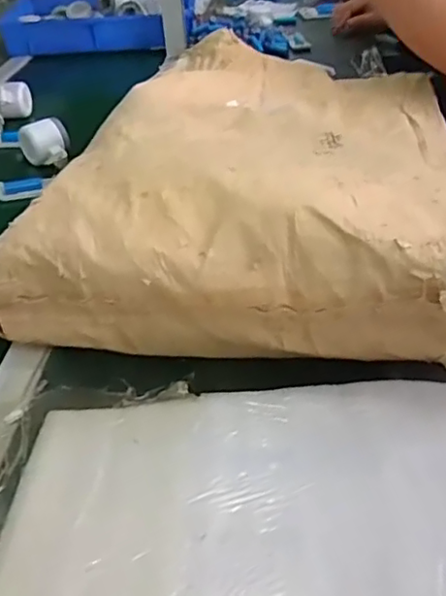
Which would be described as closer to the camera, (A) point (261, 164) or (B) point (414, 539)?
(B) point (414, 539)

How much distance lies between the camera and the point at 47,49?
1.275 m

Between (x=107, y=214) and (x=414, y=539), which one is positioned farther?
(x=107, y=214)

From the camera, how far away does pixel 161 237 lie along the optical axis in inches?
19.03

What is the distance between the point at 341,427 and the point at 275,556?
0.108 meters

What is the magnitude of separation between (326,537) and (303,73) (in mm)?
817

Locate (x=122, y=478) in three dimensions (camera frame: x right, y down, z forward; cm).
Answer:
(-7.1, 12.6, 43.3)

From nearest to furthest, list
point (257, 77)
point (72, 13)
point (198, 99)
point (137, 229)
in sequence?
point (137, 229) → point (198, 99) → point (257, 77) → point (72, 13)

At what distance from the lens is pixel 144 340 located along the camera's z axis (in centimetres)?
52.9

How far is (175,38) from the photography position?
47.05 inches

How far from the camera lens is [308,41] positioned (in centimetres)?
123.8

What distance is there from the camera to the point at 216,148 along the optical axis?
1.856ft

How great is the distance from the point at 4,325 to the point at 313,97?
0.631 metres

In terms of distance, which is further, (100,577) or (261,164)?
(261,164)

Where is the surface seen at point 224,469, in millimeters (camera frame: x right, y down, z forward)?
(1, 121, 433)

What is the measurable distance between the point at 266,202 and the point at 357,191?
86mm

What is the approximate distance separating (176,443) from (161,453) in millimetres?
14

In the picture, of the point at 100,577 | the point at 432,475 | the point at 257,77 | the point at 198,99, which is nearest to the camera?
the point at 100,577

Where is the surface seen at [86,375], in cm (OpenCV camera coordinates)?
(-12.0, 6.7, 53.5)

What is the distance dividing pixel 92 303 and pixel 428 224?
0.284 meters

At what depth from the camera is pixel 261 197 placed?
47.9 centimetres

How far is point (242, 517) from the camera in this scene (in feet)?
1.332

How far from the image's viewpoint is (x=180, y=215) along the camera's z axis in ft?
1.612
